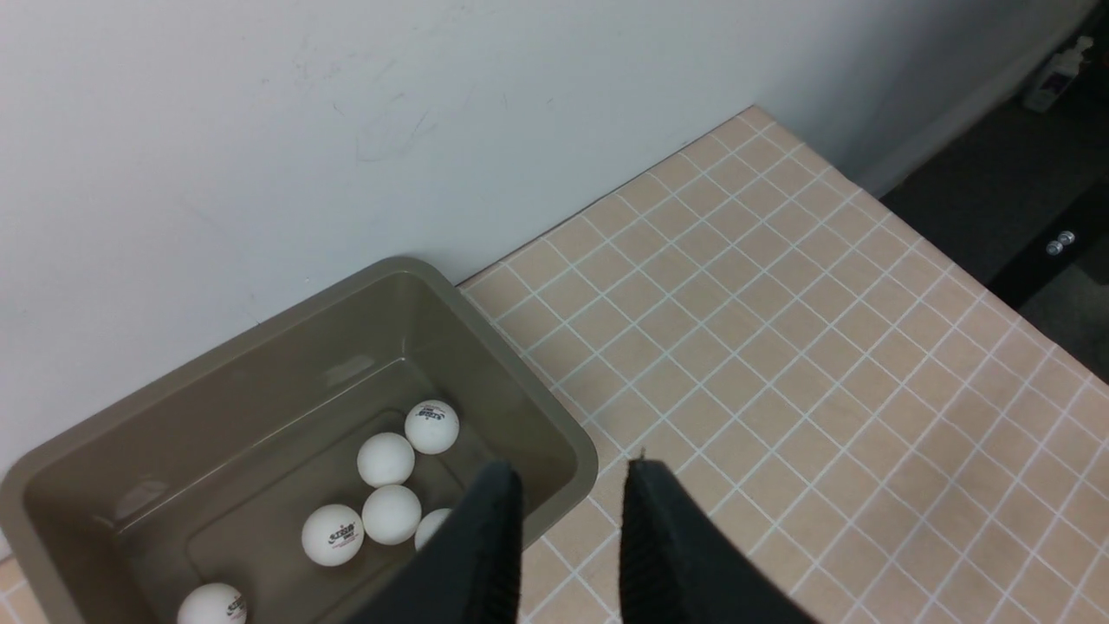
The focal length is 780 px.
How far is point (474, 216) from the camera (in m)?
0.624
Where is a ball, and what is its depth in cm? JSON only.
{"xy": [433, 419], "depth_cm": 56.9}
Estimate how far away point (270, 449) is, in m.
0.577
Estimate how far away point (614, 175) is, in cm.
74.9
